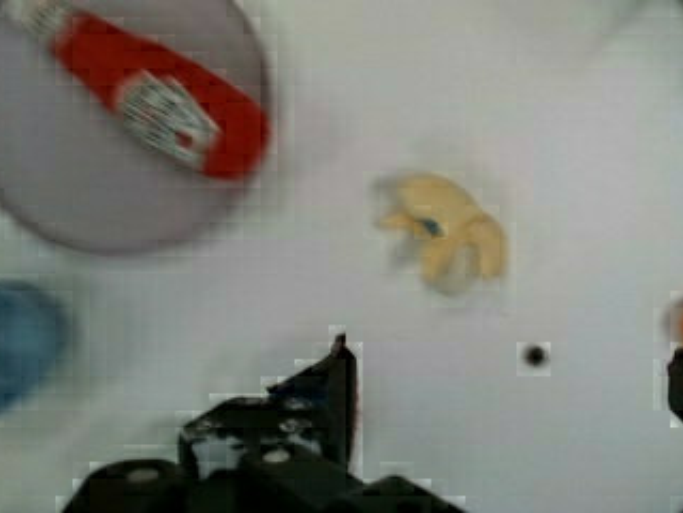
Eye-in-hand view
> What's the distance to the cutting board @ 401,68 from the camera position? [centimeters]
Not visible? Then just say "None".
None
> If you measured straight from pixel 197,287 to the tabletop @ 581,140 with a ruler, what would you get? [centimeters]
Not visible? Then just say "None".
34.9
